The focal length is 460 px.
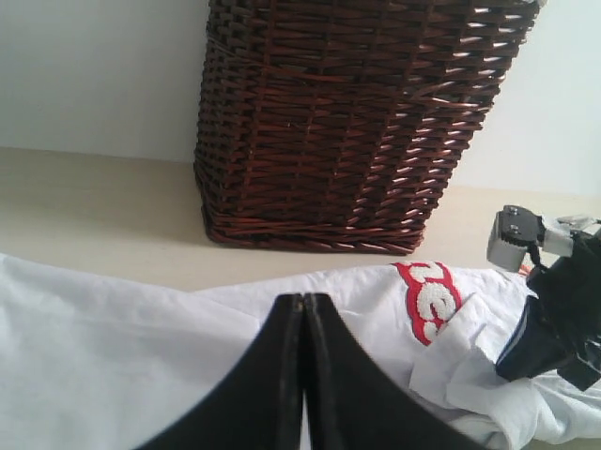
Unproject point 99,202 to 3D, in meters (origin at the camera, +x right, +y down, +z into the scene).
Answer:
(-0.231, -0.003, 0.538)

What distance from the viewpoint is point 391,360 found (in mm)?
394

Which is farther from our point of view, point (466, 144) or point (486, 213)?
point (486, 213)

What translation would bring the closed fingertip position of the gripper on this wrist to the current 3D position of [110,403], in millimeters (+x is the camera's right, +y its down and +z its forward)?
(-128, 102, 193)

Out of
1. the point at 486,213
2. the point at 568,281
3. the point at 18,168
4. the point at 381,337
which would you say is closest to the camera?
the point at 568,281

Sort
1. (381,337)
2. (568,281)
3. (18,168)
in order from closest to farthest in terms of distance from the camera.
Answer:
(568,281), (381,337), (18,168)

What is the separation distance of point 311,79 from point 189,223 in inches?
8.80

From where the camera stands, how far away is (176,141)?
0.664 metres

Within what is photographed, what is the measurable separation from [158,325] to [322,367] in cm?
33.4

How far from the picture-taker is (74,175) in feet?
1.900

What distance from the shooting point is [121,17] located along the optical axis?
56.5 cm

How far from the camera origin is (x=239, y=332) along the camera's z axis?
390 mm

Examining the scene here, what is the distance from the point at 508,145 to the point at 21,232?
0.762 meters

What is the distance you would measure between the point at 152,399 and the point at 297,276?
196 mm

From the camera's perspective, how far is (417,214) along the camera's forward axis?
0.561 meters

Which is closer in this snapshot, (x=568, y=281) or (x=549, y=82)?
(x=568, y=281)

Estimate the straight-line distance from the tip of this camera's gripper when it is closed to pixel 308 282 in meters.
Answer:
0.353

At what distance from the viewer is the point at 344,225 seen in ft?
1.766

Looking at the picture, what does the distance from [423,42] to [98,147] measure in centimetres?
44.8

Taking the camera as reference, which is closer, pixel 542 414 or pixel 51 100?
pixel 542 414

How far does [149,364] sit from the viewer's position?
348 millimetres

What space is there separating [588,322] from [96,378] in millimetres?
333

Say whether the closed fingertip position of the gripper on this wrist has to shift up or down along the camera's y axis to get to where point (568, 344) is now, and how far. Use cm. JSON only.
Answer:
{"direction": "down", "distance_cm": 6.0}

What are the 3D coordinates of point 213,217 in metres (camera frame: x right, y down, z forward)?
(-0.093, 0.015, 0.505)

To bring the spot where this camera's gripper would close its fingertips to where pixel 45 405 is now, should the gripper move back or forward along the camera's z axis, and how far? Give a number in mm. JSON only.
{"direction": "forward", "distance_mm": 182}

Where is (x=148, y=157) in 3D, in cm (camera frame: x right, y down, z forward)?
(-21.5, -6.8, 66.6)

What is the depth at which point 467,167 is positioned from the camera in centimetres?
83.8
